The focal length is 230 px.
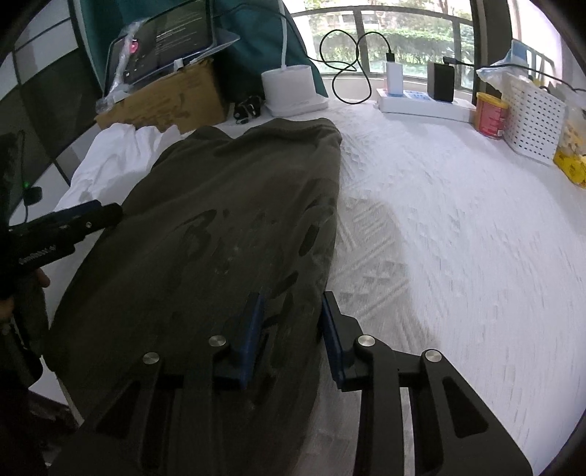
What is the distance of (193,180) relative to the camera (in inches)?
7.96

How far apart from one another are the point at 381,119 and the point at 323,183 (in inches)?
7.56

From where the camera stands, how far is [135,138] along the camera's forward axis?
0.889 ft

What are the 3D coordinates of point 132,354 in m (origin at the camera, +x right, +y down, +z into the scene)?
(-0.098, 0.071, 0.101)

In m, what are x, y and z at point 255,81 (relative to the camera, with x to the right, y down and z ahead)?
(-0.064, -0.294, 0.341)

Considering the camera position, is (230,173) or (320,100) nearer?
(230,173)

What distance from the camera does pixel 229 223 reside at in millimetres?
163

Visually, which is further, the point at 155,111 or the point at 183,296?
the point at 155,111

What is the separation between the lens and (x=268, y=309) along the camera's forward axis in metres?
0.117

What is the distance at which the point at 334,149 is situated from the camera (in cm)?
20.0

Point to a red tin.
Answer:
(491, 115)

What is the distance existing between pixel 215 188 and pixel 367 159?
147mm

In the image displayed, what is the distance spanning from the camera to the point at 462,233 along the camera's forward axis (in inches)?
5.01

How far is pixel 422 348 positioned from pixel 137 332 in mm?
166

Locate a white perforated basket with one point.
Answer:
[531,117]

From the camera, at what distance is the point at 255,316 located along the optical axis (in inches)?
3.61

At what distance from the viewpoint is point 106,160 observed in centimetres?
24.9

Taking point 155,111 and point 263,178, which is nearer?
point 263,178

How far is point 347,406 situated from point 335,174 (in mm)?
163
